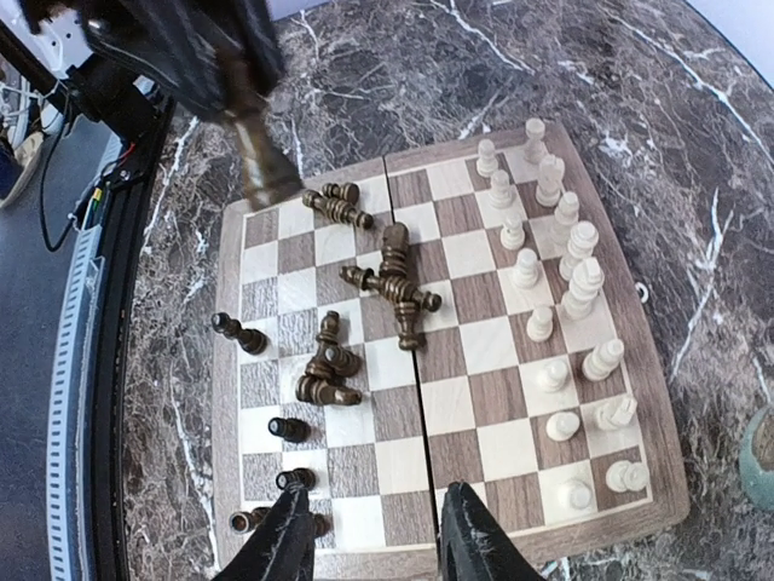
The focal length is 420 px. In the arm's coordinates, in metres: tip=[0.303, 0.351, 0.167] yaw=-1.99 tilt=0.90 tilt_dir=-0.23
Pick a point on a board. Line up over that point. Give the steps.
Board: at (472, 406)
Spot straight below the gripper: (434, 483)
Offset right in the image: about 0.022 m
Offset up in the image: about 0.043 m
Image right, in the arm's axes = (cos(yaw), sin(yaw)) = (cos(-1.99), sin(-1.99)) = (-0.407, -0.913)
Image up, in the arm's axes = (-sin(yaw), cos(yaw)) = (0.913, -0.407)
Move = offset right * image right + offset up * image up = 0.022 * (-0.407, -0.913) + 0.043 * (0.913, -0.407) = (0.030, -0.038) m
Goal = tip + move = (0.303, 0.351) + (0.030, -0.038) = (0.333, 0.313) m
Length of the move = sqrt(0.030^2 + (-0.038)^2) = 0.048 m
Already lined up (within 0.02 m)? 0.048 >= 0.02, so no
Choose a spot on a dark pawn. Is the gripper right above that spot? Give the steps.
Dark pawn: at (288, 429)
Spot straight below the gripper: (434, 483)
Offset right in the image: about -0.079 m
Offset up in the image: about 0.030 m
Image right, in the arm's axes = (cos(yaw), sin(yaw)) = (cos(-1.99), sin(-1.99)) = (-0.407, -0.913)
Image up, in the arm's axes = (-sin(yaw), cos(yaw)) = (0.913, -0.407)
Move = offset right * image right + offset up * image up = -0.079 * (-0.407, -0.913) + 0.030 * (0.913, -0.407) = (0.060, 0.060) m
Goal = tip + move = (0.303, 0.351) + (0.060, 0.060) = (0.363, 0.411) m
Length of the move = sqrt(0.060^2 + 0.060^2) = 0.085 m
Lined up (within 0.02 m)? 0.085 >= 0.02, so no
